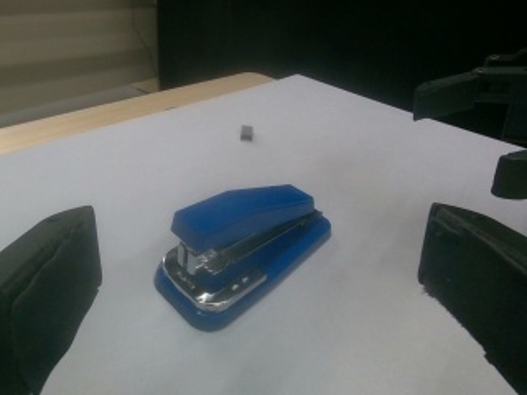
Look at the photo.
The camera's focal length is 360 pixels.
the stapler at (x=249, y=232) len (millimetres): 114
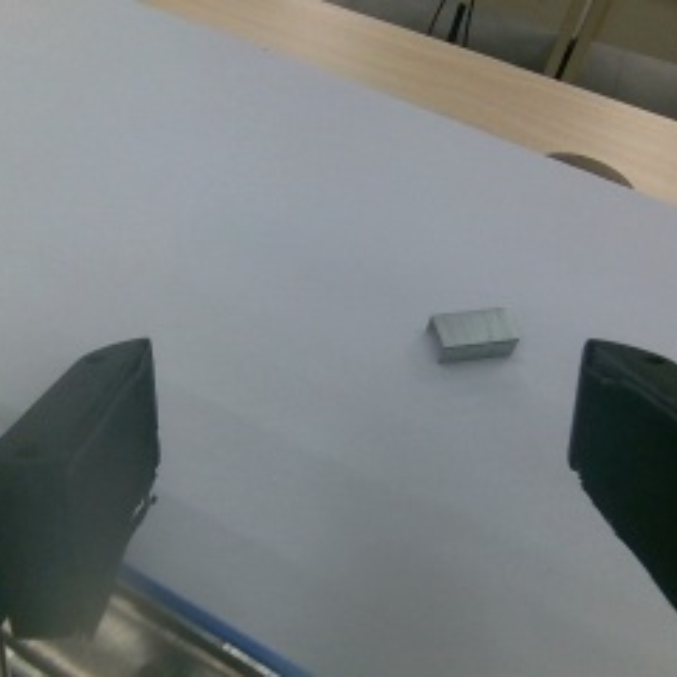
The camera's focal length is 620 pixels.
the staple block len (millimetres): 23
